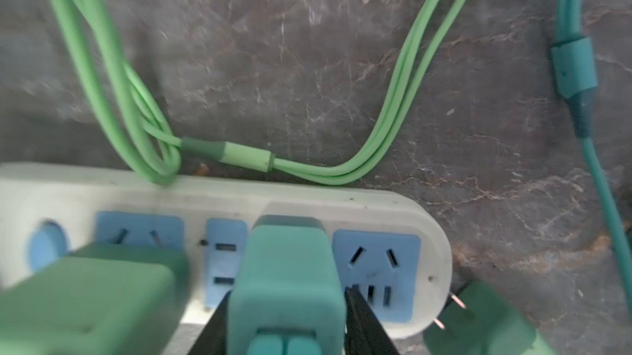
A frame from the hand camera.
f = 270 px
**Using pixel coordinates with the origin at the top-left corner, does the green charger plug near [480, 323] have a smaller x value than the white power strip?
[A] yes
[B] no**
[B] no

**If the green charger plug slides right in the image, does the sideways gap between it and the white power strip get smaller?
[A] no
[B] yes**
[A] no

**Turn the image a quarter turn counterclockwise. Which of the green charger plug or the white power strip would then be further left?
[A] the green charger plug
[B] the white power strip**
[B] the white power strip

